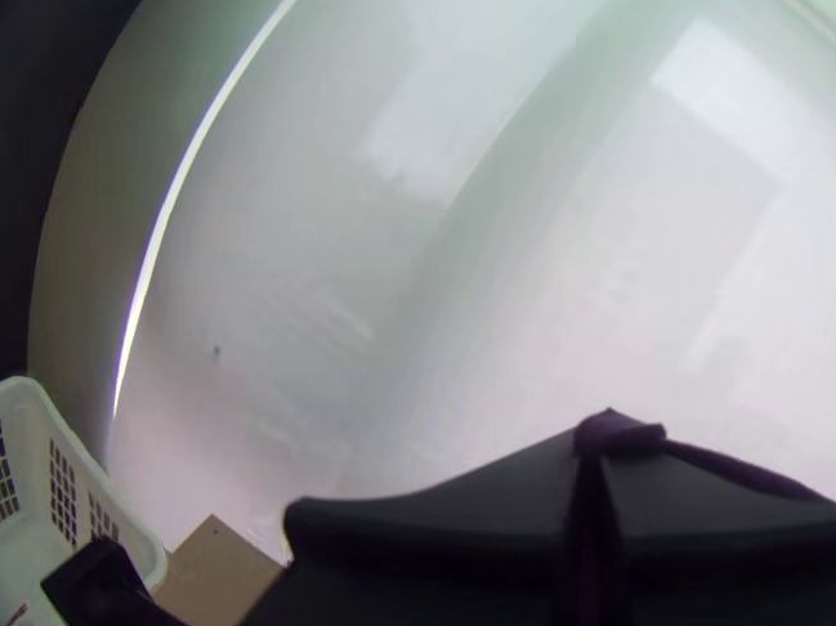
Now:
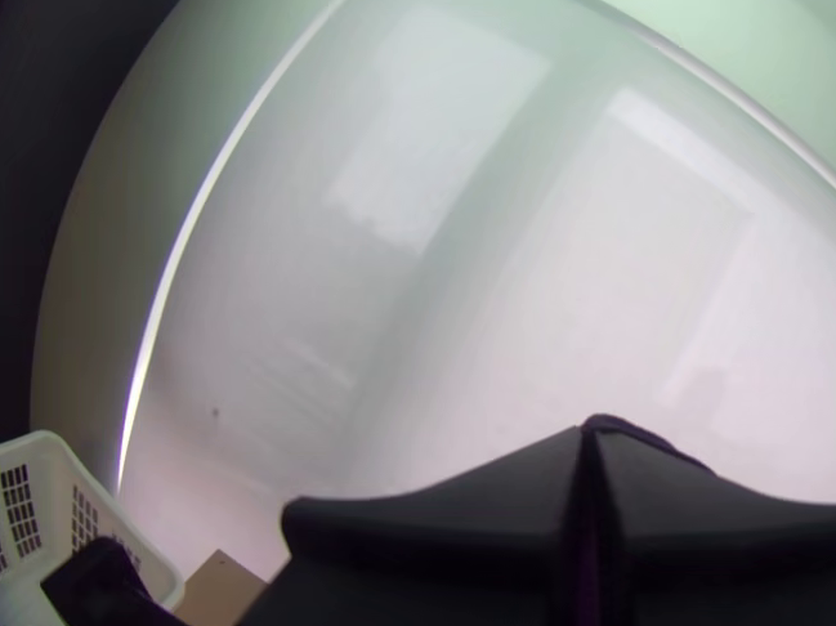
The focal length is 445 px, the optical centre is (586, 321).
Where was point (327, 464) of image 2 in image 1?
[345, 416]
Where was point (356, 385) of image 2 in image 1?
[385, 321]
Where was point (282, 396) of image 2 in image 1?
[294, 333]
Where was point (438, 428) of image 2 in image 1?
[484, 375]
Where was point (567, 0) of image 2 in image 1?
out of view
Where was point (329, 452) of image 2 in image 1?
[347, 402]
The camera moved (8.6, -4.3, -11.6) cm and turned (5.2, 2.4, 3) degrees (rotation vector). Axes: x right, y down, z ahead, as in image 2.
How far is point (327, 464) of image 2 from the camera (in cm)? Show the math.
Same point in image 1: (345, 416)
Lens distortion: too large to triangulate
Estimated depth ≈ 65.7 cm
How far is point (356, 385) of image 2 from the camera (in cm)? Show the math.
Same point in image 1: (385, 321)
Lens distortion: too large to triangulate
Estimated depth ≈ 66.7 cm
